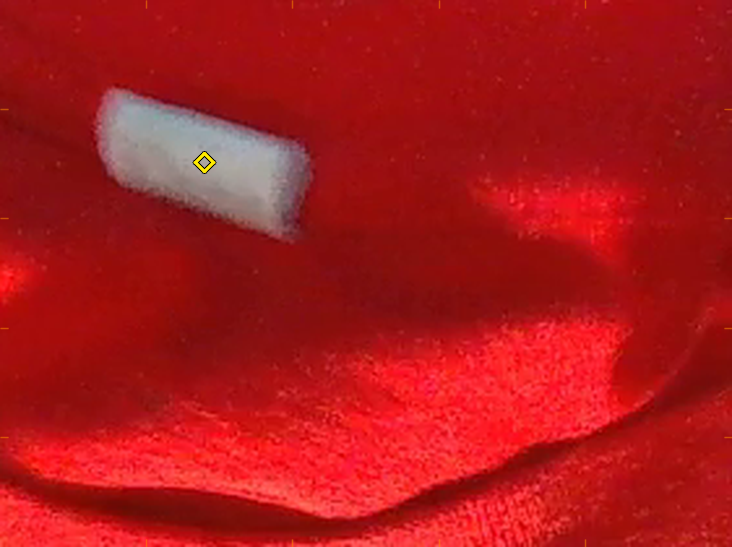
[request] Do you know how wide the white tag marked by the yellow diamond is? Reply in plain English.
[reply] Approximately 1.1 cm.
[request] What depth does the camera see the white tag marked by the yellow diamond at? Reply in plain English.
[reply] The camera is 12.2 cm from the white tag marked by the yellow diamond.
